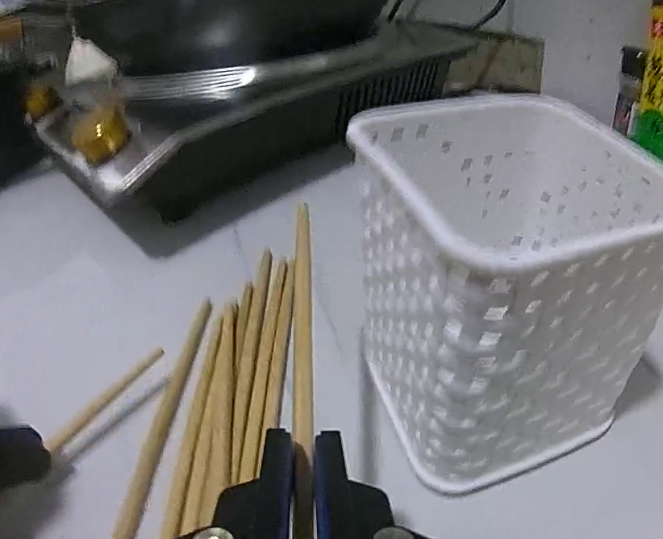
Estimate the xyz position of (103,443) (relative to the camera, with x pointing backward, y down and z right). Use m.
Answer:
(-0.209, 0.082, -0.109)

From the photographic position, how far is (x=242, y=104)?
32.2 centimetres

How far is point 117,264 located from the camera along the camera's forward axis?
12.88 inches

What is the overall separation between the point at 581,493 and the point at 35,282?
0.367 m

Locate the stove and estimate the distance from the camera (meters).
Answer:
(292,119), 0.364 meters

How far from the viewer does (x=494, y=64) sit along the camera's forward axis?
0.547 metres

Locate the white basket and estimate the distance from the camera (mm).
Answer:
(518, 289), 116 mm

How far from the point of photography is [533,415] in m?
0.159

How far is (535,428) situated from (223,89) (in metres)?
0.316

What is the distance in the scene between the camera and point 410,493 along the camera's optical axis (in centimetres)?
18.4

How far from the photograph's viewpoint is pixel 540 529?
164mm

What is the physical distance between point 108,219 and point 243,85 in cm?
15.7

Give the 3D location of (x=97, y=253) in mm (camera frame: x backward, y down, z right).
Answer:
(-342, -14, -174)

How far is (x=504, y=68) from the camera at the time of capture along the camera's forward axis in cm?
54.2

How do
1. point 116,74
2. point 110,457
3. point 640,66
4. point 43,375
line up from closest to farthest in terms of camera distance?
point 110,457
point 43,375
point 640,66
point 116,74

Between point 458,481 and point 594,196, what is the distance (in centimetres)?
12.6

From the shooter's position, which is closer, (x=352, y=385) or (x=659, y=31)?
(x=352, y=385)

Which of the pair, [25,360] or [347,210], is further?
[347,210]

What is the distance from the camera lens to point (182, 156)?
302mm
